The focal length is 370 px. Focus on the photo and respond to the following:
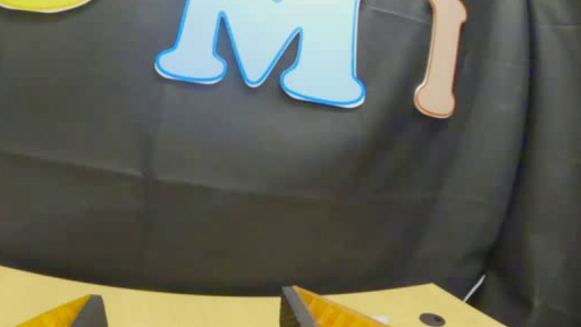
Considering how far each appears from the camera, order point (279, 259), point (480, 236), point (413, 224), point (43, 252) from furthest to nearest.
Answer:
1. point (480, 236)
2. point (413, 224)
3. point (279, 259)
4. point (43, 252)

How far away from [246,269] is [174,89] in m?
0.448

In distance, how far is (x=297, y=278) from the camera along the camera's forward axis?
2.561 ft

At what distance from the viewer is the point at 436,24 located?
0.798m

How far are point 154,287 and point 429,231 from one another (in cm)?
69.4

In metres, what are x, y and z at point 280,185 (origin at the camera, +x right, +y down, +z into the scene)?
(-0.018, 0.051, 0.730)

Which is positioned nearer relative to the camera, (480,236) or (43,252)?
(43,252)

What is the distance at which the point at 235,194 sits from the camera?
70.0cm

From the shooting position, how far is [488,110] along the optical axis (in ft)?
2.996

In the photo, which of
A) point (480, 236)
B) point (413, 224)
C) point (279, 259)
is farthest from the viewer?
point (480, 236)

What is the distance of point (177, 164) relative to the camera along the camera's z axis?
2.161 feet

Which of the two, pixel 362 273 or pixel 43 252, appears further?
pixel 362 273

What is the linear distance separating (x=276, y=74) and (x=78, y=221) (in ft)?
1.690

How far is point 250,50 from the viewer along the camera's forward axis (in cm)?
68.2

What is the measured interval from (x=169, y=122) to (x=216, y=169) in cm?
13.8

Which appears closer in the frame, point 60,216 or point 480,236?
point 60,216

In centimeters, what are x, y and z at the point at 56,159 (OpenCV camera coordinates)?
(-43.1, 0.0, 56.5)

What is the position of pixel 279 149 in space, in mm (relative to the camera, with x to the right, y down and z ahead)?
(-21, -32, 719)

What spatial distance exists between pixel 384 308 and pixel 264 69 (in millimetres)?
578

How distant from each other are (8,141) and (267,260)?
23.45 inches

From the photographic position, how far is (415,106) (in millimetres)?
815

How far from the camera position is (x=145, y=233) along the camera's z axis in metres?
0.647

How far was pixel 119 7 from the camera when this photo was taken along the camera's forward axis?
57.4cm
